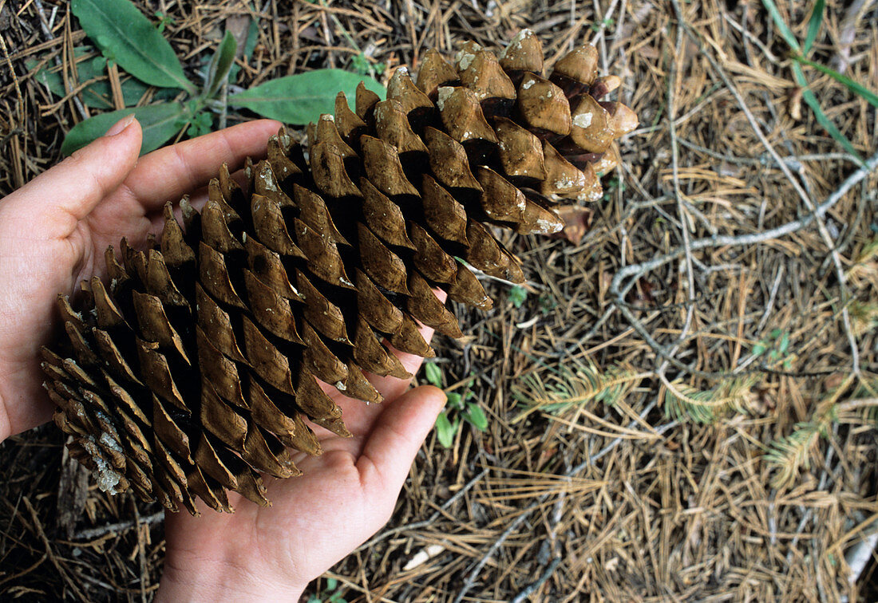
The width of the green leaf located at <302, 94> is 28 millimetres.
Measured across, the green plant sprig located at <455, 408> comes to 27 millimetres.
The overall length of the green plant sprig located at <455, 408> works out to 51 millimetres.
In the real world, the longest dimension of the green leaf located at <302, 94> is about 87 millimetres.
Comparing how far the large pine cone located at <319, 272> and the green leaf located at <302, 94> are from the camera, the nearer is the large pine cone.
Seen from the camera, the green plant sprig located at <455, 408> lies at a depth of 410 millimetres.
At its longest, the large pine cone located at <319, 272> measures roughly 262 millimetres.
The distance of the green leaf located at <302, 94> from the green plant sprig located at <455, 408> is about 212 millimetres.
